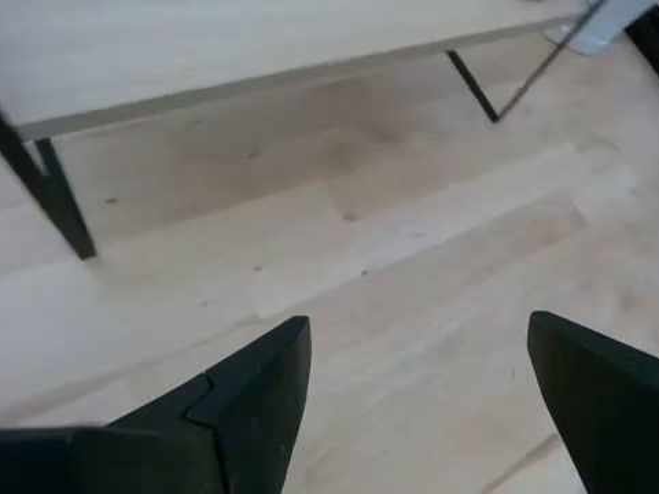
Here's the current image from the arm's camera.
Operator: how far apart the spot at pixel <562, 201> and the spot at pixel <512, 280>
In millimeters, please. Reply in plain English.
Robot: Straight-line distance, the spot at pixel <562, 201> to the spot at pixel <512, 280>: 123mm.
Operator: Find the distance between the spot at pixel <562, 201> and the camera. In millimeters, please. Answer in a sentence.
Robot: Measured from the camera, the spot at pixel <562, 201> is 453mm away.
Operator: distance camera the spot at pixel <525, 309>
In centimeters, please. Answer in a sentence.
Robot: The estimated depth of the spot at pixel <525, 309> from the camera is 39cm.
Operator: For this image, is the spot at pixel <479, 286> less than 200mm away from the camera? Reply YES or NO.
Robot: NO
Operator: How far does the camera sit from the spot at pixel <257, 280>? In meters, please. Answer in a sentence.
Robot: The depth of the spot at pixel <257, 280> is 0.35m.
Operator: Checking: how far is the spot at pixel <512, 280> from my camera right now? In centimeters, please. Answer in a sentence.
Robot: The spot at pixel <512, 280> has a depth from the camera of 40cm.
